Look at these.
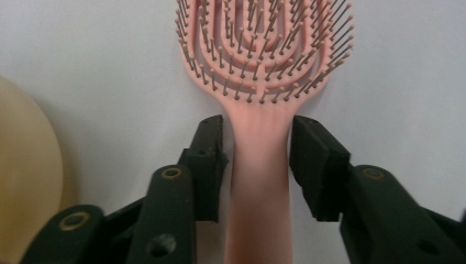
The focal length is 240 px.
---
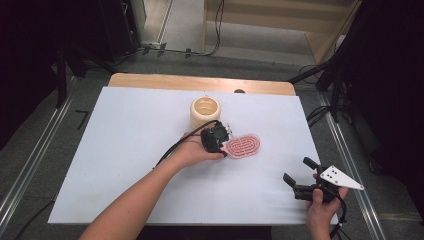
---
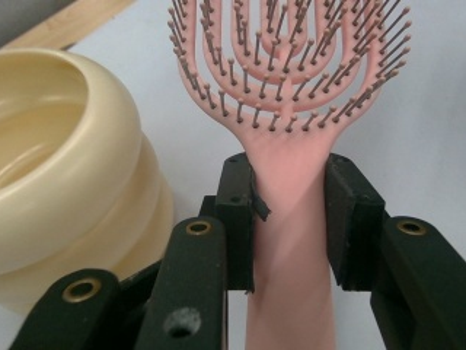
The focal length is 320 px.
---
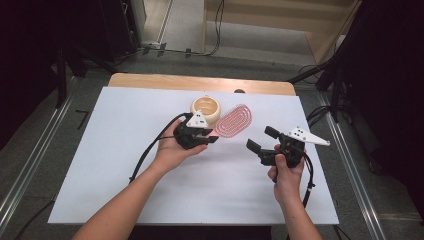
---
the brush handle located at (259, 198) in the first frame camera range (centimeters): 8.8
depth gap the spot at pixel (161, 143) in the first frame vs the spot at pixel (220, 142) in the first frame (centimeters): 2.2
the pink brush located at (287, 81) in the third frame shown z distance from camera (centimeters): 8.9
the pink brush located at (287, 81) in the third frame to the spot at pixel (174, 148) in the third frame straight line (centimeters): 16.1
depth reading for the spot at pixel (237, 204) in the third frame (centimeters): 7.7
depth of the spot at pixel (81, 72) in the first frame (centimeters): 11.8
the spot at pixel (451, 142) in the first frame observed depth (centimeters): 11.4
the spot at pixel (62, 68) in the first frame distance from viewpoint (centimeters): 11.8
